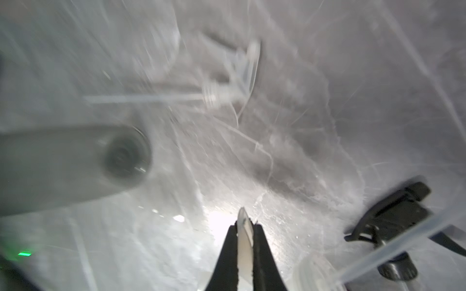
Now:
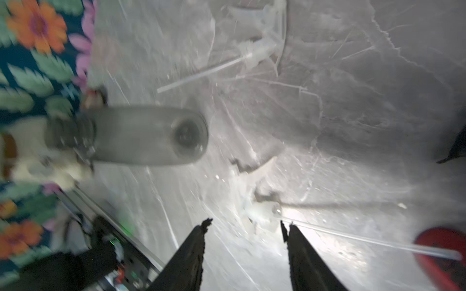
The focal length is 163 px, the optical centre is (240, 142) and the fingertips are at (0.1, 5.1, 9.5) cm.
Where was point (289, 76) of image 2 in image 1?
[248, 128]
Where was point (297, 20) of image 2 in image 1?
[266, 75]
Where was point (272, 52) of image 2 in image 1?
[237, 100]
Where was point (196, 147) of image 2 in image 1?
[133, 174]
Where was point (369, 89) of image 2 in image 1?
[312, 164]
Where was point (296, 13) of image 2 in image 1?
[267, 68]
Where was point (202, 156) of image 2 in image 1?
[140, 184]
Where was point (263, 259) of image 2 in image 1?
out of view
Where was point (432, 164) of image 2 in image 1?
[341, 237]
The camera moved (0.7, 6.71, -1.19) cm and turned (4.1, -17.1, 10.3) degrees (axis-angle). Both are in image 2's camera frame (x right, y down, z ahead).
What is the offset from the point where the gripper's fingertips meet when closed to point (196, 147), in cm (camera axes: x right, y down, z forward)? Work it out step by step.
Same point in image 1: (133, 174)
Lens distortion: small
With the camera's turn undone = (133, 174) rotated by (-4.1, 17.1, -10.3) degrees = (198, 194)
Disparity in y = 194 - 147 = 47 px
Pixels from centre = 194 - 142 = 52 px
Depth = (focal length * move down - pixels from centre * move ahead) / disparity = (163 * 6.71 - 52 * (-1.19)) / 47 = (1093.73 - (-61.88)) / 47 = 1155.61 / 47 = 24.6 cm
Right of the camera = (x - centre x) * depth / focal length = (196 - 240) * 24.6 / 163 = -6.6 cm
Down from the camera = (y - centre y) * depth / focal length = (147 - 142) * 24.6 / 163 = 0.8 cm
From the fingertips = (right, down, depth) - fingertips = (-6.6, 0.8, 24.6) - (0.1, 5.1, 9.5) = (-6.7, -4.3, 15.1) cm
Is that point where the fingertips would close? no
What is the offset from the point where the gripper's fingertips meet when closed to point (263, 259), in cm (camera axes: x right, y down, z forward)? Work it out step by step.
Same point in image 1: out of view, so can't triangulate
Estimated depth ≈ 21.4 cm
Right of the camera ≈ 3.0 cm
Down from the camera ≈ 14.5 cm
From the fingertips = (right, down, depth) - fingertips = (3.0, 14.5, 21.4) - (0.1, 5.1, 9.5) = (2.9, 9.4, 11.9) cm
Is that point where the fingertips would close? no
